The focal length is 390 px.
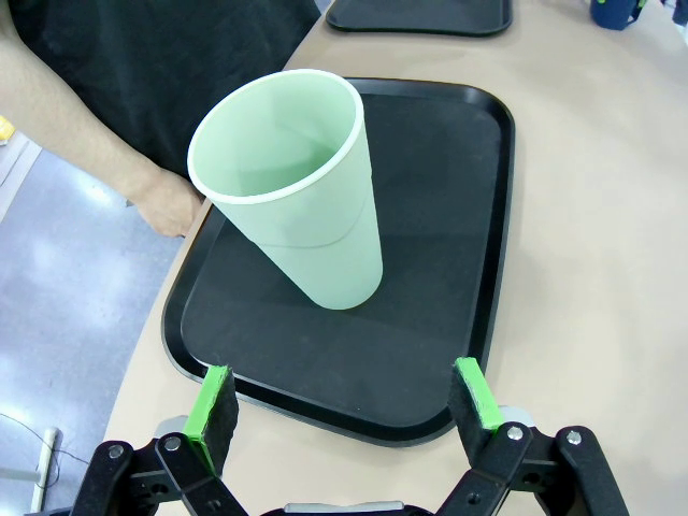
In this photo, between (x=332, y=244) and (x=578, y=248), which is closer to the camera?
(x=332, y=244)

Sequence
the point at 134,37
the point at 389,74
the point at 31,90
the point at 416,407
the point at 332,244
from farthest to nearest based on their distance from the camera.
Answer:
the point at 389,74
the point at 134,37
the point at 31,90
the point at 416,407
the point at 332,244

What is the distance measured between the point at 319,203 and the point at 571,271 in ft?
0.712

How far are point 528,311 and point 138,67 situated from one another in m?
0.440

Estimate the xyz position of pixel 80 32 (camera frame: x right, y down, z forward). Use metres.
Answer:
(-0.264, -0.232, 0.275)

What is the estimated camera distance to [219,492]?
75 mm

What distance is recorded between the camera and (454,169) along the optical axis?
1.086 feet

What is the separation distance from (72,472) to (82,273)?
94.4 centimetres

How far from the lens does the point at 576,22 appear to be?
40.9cm

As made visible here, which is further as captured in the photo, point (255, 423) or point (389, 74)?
point (389, 74)

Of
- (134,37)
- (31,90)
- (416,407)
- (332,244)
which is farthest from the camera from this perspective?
(134,37)

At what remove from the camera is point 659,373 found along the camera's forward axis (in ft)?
0.707

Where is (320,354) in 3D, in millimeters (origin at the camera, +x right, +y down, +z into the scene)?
(-17, 66, 283)

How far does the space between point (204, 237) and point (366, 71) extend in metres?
0.267

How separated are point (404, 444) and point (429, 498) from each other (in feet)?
0.145

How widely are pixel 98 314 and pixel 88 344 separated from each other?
142 mm

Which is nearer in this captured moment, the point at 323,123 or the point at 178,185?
the point at 323,123

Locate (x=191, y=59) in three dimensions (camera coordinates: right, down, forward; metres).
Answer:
(-0.170, -0.230, 0.373)

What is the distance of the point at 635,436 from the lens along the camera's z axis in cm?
20.2

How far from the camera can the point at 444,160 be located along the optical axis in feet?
1.106

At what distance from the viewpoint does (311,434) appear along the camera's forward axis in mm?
261

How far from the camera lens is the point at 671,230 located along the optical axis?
0.849 ft

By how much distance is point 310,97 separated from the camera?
0.187 meters
